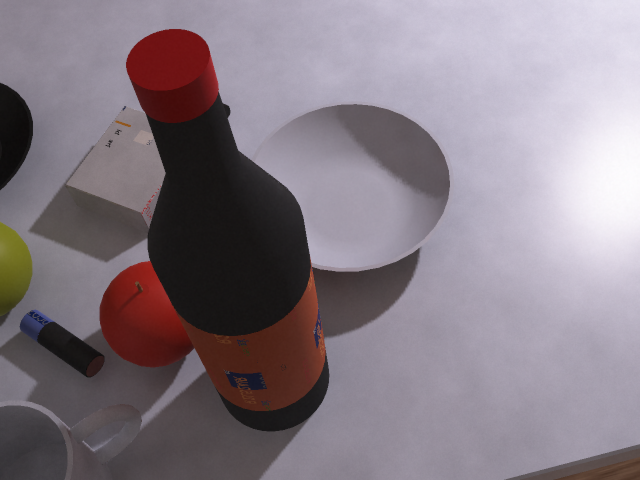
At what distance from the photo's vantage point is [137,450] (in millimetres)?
510

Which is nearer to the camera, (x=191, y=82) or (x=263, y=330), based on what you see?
(x=191, y=82)

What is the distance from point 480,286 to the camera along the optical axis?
55.4cm

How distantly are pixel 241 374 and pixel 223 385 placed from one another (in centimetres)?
3.4

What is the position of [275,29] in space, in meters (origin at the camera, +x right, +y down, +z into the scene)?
(-0.041, -0.192, 0.707)

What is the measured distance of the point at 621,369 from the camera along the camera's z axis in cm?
51.5

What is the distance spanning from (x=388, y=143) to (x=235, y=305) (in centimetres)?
28.9

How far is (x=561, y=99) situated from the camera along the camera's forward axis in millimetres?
639

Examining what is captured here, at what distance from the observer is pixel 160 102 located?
0.27 m

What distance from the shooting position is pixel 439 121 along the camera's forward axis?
636mm

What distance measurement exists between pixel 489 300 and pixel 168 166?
1.010 feet

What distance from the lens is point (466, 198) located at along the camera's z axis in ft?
1.95

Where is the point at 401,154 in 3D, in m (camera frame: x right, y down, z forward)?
(0.063, -0.067, 0.604)

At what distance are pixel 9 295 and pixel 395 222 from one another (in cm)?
28.0

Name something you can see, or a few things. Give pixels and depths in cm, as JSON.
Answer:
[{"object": "bottle", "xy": [228, 244], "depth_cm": 33.5}, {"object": "mug", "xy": [45, 444], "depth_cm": 51.1}]

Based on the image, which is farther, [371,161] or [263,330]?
[371,161]

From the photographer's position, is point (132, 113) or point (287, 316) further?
point (132, 113)

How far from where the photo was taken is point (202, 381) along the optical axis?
0.53m
